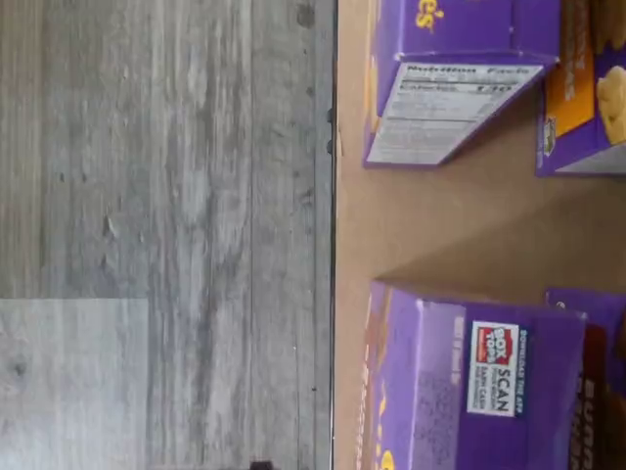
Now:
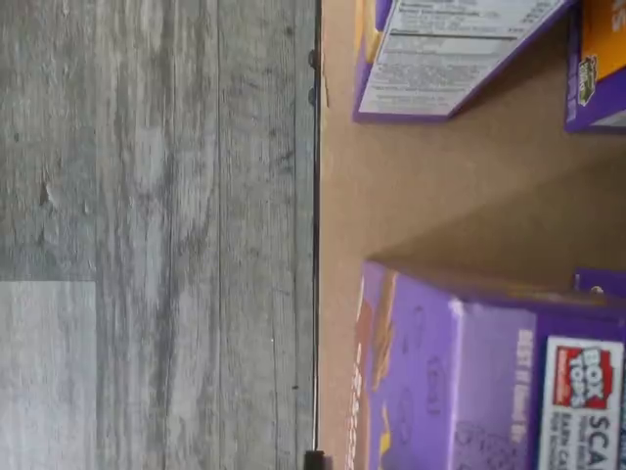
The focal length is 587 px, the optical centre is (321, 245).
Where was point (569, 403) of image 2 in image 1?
[486, 361]
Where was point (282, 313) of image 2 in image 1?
[303, 326]
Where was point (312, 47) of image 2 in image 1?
[329, 106]
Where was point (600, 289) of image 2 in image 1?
[562, 304]
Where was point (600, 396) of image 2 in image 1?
[504, 356]
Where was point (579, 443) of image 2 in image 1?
[492, 384]
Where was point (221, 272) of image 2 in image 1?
[252, 291]
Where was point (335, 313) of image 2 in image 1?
[349, 324]
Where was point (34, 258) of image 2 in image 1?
[97, 278]
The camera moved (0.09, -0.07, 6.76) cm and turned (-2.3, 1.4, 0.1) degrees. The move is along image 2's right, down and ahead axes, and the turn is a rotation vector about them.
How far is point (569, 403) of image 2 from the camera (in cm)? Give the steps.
Match in image 1: (486, 361)
Lens distortion: small
With the camera's turn undone = (486, 361) rotated by (2.3, -1.4, -0.1) degrees = (470, 336)
Shift in x = 470 - 569 = -99 px
Pixels from centre = 470 - 321 = 149 px
Depth = (focal length * move right - pixels from centre * move ahead) / shift = (587 * 0.09 - 149 * 6.76) / (-99) = (52.83 - 1007.24) / (-99) = -954.41 / (-99) = 9.6 cm
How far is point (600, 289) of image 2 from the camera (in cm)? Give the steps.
Match in image 1: (562, 304)
Lens distortion: small
With the camera's turn undone = (562, 304) rotated by (2.3, -1.4, -0.1) degrees = (545, 279)
Shift in x = 545 - 600 = -55 px
Pixels from centre = 545 - 321 = 224 px
Depth = (focal length * move right - pixels from centre * move ahead) / shift = (587 * 0.09 - 224 * 6.76) / (-55) = (52.83 - 1514.24) / (-55) = -1461.41 / (-55) = 26.6 cm
